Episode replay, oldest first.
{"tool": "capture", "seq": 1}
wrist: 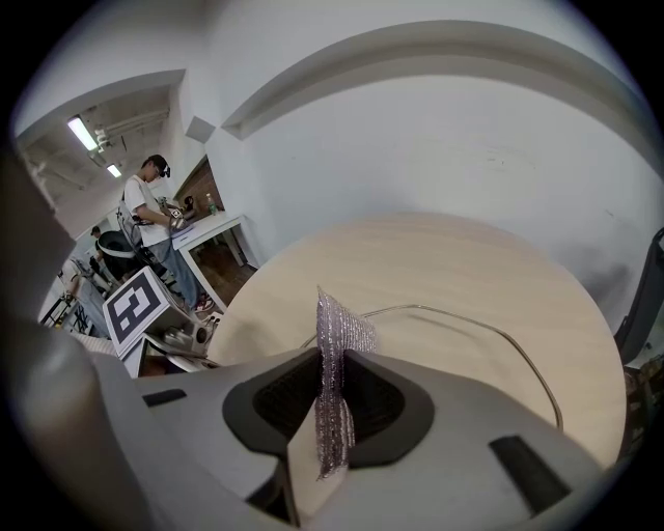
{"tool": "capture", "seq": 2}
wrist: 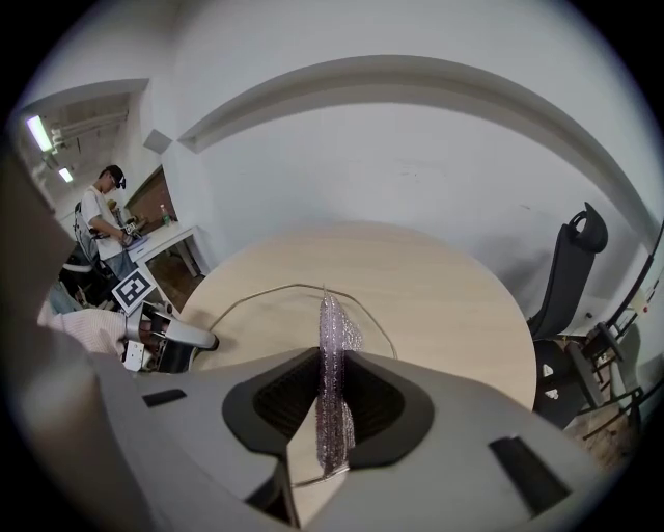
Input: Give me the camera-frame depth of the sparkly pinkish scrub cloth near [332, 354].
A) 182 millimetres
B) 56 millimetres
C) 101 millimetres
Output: C)
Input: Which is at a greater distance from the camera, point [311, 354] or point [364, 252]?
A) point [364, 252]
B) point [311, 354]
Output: A)
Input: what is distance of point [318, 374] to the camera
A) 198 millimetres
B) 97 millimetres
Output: B)
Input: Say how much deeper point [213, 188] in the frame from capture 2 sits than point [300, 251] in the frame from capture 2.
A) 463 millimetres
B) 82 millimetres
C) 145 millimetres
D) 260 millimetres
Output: A)
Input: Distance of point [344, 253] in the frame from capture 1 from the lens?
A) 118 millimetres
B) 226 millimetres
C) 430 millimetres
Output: C)
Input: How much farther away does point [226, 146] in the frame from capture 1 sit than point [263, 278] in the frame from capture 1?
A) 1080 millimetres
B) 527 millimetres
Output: B)
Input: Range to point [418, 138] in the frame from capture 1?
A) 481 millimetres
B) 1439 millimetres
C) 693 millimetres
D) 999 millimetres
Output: A)
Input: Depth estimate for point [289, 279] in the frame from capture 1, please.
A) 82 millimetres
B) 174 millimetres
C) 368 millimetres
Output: C)
